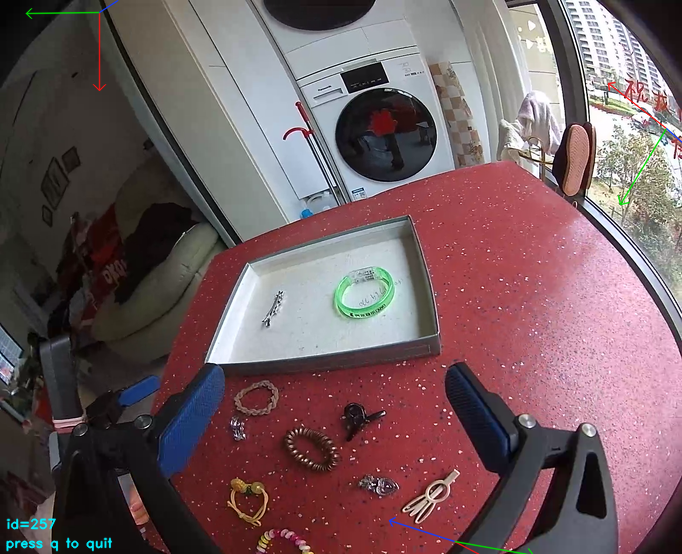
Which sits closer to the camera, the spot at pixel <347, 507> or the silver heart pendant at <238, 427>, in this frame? spot at pixel <347, 507>
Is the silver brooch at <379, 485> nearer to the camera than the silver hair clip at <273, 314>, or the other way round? silver brooch
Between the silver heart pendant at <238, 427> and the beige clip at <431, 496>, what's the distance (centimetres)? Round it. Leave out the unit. 22
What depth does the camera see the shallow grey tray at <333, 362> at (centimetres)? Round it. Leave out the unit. 26
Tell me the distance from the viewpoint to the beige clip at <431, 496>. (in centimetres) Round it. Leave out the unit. 15
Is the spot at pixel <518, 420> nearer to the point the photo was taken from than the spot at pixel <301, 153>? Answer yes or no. Yes.
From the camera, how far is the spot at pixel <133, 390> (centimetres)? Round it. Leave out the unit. 21
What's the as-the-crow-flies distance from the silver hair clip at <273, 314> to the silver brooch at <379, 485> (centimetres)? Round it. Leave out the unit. 27
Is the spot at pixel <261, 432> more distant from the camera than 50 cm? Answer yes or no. No.
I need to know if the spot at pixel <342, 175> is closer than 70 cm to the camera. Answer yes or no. No.
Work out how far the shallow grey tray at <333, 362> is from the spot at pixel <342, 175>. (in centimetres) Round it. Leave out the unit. 119
